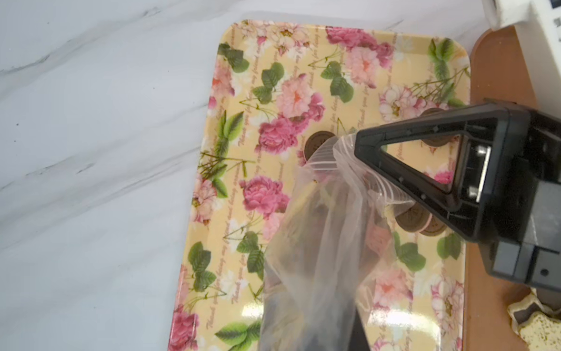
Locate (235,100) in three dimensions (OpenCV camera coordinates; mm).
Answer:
(-37, -62, 285)

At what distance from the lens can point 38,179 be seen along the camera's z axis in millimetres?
322

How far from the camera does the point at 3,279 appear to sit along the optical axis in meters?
0.323

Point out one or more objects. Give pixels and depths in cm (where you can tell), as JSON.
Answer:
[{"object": "ziploc bag", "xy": [318, 246]}, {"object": "floral tray", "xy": [230, 127], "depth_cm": 28.4}, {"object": "brown tray", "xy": [502, 345], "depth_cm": 23.3}]

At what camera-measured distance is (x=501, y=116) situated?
0.134 metres

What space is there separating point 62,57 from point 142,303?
0.218 metres

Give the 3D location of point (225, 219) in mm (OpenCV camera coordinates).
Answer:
(-42, 31, 282)

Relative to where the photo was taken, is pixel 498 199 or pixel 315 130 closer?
pixel 498 199

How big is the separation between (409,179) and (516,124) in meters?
0.063

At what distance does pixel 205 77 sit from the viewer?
0.964 feet

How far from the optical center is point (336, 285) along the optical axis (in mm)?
85

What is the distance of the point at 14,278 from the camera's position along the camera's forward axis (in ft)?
1.053

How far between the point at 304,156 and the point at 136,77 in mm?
167

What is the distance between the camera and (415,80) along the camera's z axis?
0.252 m

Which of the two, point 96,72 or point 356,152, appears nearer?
point 356,152

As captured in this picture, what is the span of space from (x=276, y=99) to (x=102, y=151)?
15.7 cm

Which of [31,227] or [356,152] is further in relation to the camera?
[31,227]

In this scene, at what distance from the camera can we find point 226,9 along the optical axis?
0.962 feet
